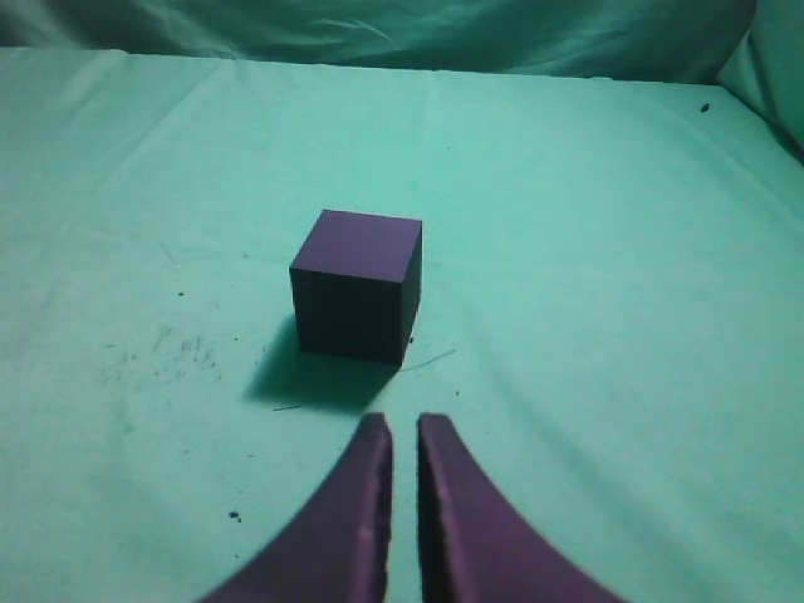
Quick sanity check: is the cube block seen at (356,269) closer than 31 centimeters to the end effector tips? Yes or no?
yes
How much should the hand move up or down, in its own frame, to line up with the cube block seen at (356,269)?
down: 4.1 centimeters
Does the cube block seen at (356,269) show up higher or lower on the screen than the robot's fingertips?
higher
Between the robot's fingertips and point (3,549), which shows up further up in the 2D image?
the robot's fingertips
